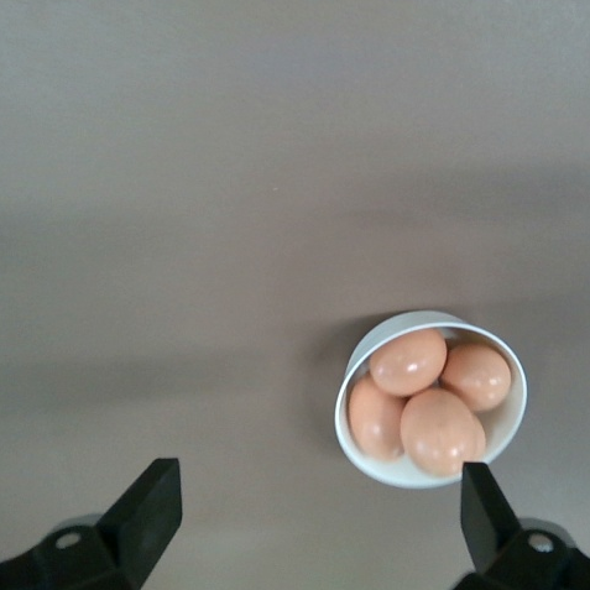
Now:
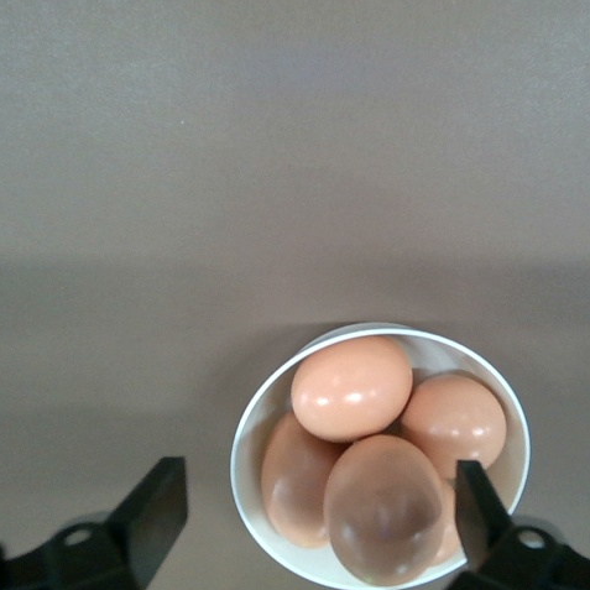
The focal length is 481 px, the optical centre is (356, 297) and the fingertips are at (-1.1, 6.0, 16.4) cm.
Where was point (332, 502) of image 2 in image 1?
[407, 433]
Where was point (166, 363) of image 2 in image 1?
[270, 349]
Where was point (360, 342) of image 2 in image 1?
[411, 334]
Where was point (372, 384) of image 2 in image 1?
[423, 357]
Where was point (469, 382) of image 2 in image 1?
[485, 348]
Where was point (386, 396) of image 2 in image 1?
[432, 363]
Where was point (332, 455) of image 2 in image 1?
[400, 404]
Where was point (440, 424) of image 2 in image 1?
[468, 378]
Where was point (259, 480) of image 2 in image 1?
[350, 422]
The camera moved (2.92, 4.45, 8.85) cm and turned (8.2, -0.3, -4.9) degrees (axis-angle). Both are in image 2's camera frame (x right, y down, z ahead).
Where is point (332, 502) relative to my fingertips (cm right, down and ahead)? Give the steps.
Match in image 1: (407, 433)
Lens distortion: small
With the camera's turn undone = (407, 433) rotated by (-8.2, 0.3, 4.9) degrees = (397, 515)
Parallax in x = 397 − 332 = 65 px
Pixels from centre = 397 − 356 = 41 px
Depth = (focal length × move right − pixels from centre × move ahead) ÷ parallax = (481 × 2.92 − 41 × 8.85) ÷ 65 = (1404.52 − 362.85) ÷ 65 = 1041.67 ÷ 65 = 16.0 cm
Right of the camera = (x − centre x) × depth ÷ focal length = (332 − 356) × 16.0 ÷ 481 = -0.8 cm
Down from the camera = (y − centre y) × depth ÷ focal length = (502 − 297) × 16.0 ÷ 481 = 6.8 cm
From the fingertips = (right, down, depth) − fingertips = (-0.8, 6.8, 16.0) − (-1.1, 6.0, 16.4) = (0.3, 0.8, -0.4) cm
Between the fingers? yes
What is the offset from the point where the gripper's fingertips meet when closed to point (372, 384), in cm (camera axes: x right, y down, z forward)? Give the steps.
Match in image 1: (423, 357)
Lens distortion: small
With the camera's turn undone = (423, 357) rotated by (-8.2, 0.3, 4.9) degrees = (419, 435)
Parallax in y = 435 − 384 = 51 px
Pixels from centre = 435 − 297 = 138 px
Depth = (focal length × move down − pixels from centre × move ahead) ÷ parallax = (481 × 4.45 − 138 × 8.85) ÷ 51 = (2140.45 − 1221.3) ÷ 51 = 919.15 ÷ 51 = 18.0 cm
Right of the camera = (x − centre x) × depth ÷ focal length = (372 − 356) × 18.0 ÷ 481 = 0.6 cm
Down from the camera = (y − centre y) × depth ÷ focal length = (384 − 297) × 18.0 ÷ 481 = 3.3 cm
From the fingertips = (right, down, depth) − fingertips = (0.6, 3.3, 18.0) − (-1.1, 6.0, 16.4) = (1.7, -2.7, 1.6) cm
Between the fingers? no
